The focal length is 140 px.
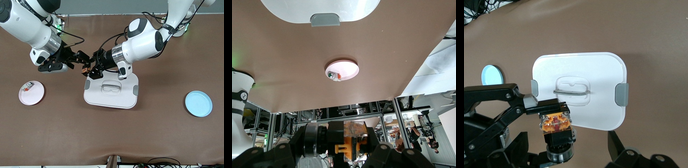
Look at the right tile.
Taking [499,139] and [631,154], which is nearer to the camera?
[631,154]

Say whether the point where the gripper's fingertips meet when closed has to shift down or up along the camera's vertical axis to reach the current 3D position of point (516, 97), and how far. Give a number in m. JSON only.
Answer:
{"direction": "up", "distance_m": 0.035}

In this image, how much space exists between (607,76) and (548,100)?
194 mm

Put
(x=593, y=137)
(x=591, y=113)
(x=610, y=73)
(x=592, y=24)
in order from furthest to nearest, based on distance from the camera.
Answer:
1. (x=593, y=137)
2. (x=592, y=24)
3. (x=591, y=113)
4. (x=610, y=73)

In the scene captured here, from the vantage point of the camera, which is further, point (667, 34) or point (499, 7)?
point (499, 7)

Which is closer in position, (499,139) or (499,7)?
(499,139)

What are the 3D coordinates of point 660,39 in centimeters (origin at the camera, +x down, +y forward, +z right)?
(-15.3, 45.3, 28.3)

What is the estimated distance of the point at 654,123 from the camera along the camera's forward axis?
1.628 ft

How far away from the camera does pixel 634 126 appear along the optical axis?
527 mm

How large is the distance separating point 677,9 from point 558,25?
0.43 metres

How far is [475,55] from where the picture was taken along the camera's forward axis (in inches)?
34.55

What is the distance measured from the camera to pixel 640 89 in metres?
0.50

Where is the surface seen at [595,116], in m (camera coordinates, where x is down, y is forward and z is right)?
(0.100, 0.424, 0.057)

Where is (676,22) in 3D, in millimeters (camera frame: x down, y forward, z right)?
(-201, 429, 318)

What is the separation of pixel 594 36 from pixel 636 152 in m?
0.50

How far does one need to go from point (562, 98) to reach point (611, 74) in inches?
7.15

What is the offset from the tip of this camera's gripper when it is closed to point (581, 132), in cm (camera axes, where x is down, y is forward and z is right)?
(16.5, 46.4, 3.2)

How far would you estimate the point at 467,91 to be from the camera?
0.783ft

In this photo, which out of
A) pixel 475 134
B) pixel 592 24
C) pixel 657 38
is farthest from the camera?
pixel 592 24

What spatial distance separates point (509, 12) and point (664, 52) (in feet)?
2.46

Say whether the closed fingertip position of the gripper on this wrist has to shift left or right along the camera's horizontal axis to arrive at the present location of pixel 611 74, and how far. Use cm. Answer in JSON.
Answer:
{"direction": "right", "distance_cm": 11.0}

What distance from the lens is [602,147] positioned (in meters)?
0.60

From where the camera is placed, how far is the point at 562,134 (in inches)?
9.71

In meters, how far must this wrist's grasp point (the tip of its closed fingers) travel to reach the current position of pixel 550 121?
0.09

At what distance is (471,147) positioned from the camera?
23.9 cm

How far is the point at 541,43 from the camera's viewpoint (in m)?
0.65
